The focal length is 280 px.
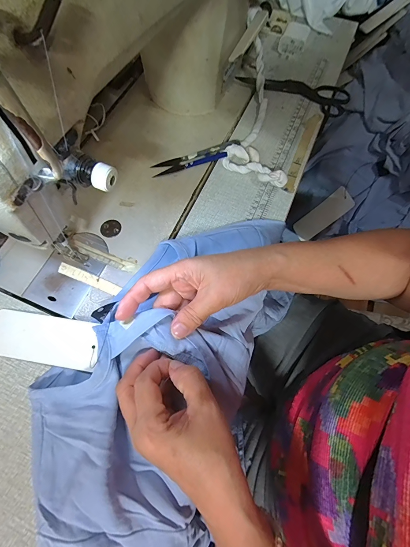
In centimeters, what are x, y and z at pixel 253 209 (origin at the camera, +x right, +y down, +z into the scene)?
(6.0, -8.0, 35.0)

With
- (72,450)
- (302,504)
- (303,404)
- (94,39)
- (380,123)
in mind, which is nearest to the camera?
(94,39)

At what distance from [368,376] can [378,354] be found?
1.48 inches

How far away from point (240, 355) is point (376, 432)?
0.479 feet

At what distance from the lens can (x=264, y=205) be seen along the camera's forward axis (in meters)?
0.35

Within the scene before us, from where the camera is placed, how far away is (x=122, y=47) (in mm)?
203

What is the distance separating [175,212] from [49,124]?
0.18m

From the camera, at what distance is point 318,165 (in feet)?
1.74

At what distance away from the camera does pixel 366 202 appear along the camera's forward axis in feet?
1.61

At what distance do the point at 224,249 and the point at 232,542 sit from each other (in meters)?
0.25

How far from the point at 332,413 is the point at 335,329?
0.18 metres

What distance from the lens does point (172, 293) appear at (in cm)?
26.4

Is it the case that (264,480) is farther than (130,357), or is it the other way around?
(264,480)

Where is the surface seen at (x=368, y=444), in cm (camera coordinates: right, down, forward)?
(15.4, 16.1, 26.3)

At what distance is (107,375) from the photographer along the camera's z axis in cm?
24.0

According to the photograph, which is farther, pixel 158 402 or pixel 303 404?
pixel 303 404

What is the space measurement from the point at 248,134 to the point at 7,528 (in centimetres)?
49.2

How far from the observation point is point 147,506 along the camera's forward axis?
0.728 ft

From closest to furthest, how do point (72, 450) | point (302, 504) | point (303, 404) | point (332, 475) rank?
point (72, 450) < point (332, 475) < point (302, 504) < point (303, 404)

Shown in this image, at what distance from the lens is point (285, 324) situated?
1.482ft

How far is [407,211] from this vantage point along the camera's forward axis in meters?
0.47

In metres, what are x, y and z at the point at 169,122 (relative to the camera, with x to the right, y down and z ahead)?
(-0.052, -0.219, 0.405)

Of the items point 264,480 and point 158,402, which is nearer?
point 158,402
